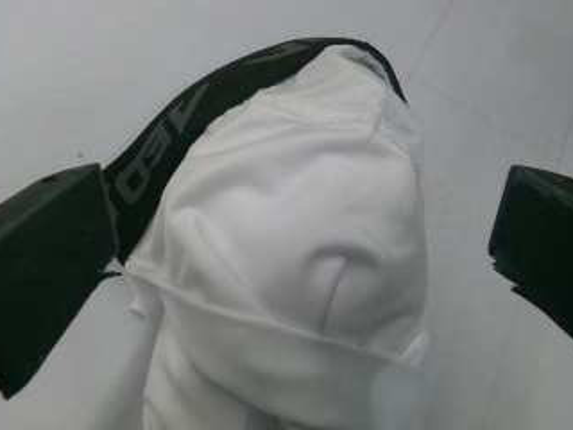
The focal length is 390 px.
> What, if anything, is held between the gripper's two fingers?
Nothing; the fingers are apart
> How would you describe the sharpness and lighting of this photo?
The photo is slightly soft and grainy, with dim, cool, fairly even lighting.
> In three-dimensional space, how far apart are the white cloth at column 289, row 269 and the point at column 477, row 124? Tell me briefly.
17.0 centimeters or so.
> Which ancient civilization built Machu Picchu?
The Inca
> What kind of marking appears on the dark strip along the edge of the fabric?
Large grey lettering
